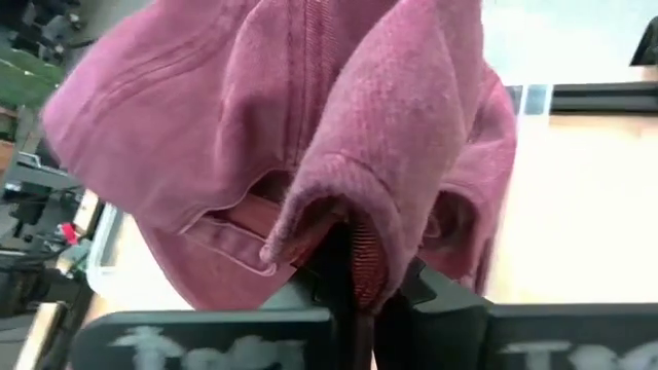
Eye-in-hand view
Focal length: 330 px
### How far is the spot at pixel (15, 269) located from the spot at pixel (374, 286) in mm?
653 mm

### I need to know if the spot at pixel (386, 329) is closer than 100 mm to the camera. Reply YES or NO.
YES

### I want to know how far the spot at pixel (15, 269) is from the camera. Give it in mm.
501 mm

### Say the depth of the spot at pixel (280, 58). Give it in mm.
116 mm

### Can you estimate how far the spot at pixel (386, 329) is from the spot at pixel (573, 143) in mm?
280 mm

